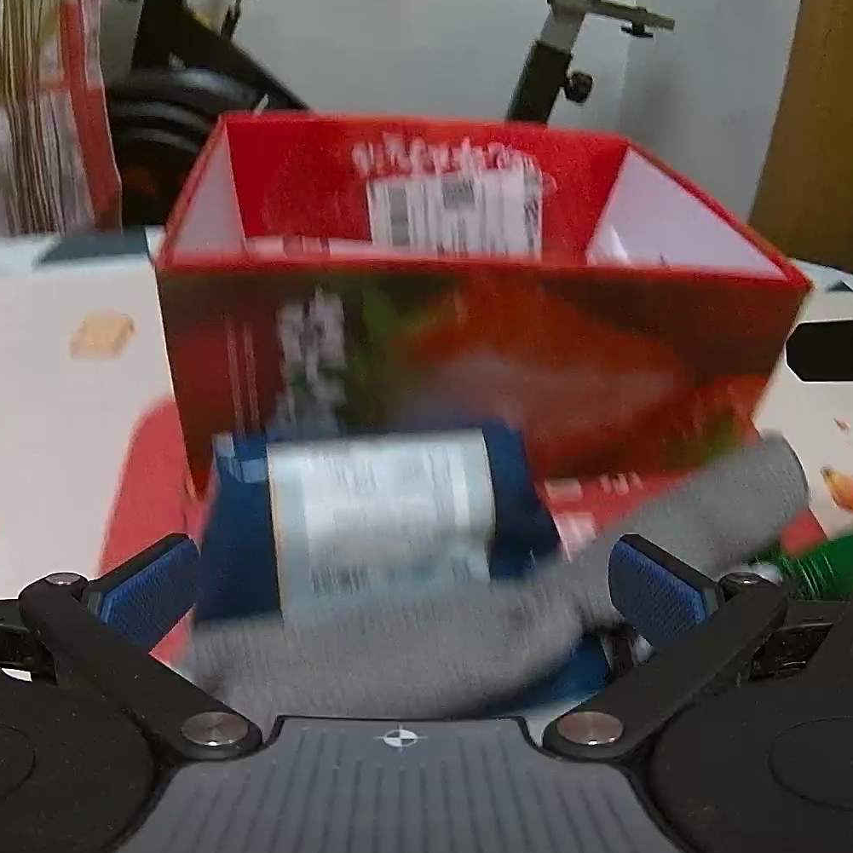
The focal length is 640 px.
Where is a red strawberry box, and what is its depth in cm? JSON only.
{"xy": [354, 274], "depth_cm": 23.7}
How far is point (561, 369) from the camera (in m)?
0.28
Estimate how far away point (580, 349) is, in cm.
27.1
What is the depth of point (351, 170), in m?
0.43
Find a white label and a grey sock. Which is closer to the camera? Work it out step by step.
White label: pixel (369, 516), depth ≈ 25.0 cm
Grey sock: pixel (458, 651), depth ≈ 21.1 cm
Depths: 21.1 < 25.0
Answer: grey sock
